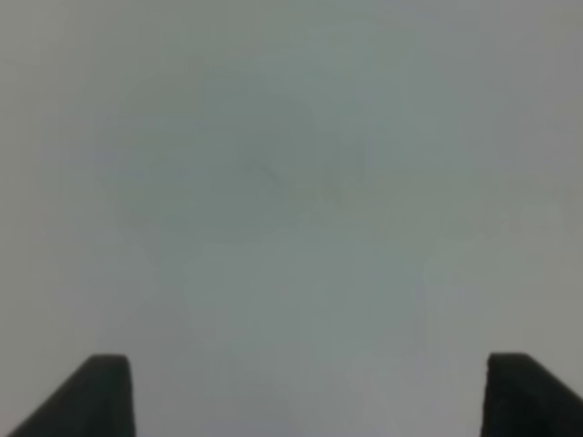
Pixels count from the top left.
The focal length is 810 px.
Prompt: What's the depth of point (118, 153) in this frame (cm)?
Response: 43.5 centimetres

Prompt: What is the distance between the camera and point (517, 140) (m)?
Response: 0.465 metres

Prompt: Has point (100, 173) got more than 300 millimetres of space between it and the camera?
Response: yes

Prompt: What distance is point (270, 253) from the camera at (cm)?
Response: 41.0 centimetres

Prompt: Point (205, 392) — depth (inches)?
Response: 14.5 inches

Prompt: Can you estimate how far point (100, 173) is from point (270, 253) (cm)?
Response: 10.1 centimetres

